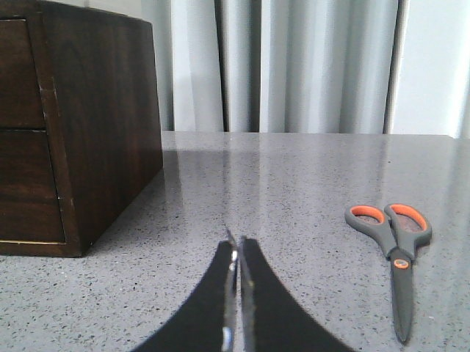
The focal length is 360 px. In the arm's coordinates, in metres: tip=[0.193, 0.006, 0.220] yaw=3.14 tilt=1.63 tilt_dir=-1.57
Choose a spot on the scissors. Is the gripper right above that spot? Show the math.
Scissors: at (393, 252)
Spot straight below the gripper: below the picture
Gap right in the picture ≈ 0.130 m
Gap up in the picture ≈ 0.169 m
Picture right, in the arm's axes = (cos(yaw), sin(yaw)) = (cos(3.14), sin(3.14)) = (-1.000, 0.002)
Picture up, in the arm's axes = (-sin(yaw), cos(yaw)) = (-0.002, -1.000)
Move = gap right * picture right + gap up * picture up = 0.130 * (-1.000, 0.002) + 0.169 * (-0.002, -1.000) = (-0.130, -0.169) m
Goal = tip + move = (0.193, 0.006) + (-0.130, -0.169) = (0.063, -0.163) m
Distance to move = sqrt((-0.130)^2 + (-0.169)^2) = 0.213 m
Lined up (within 0.02 m)? 0.213 >= 0.02, so no
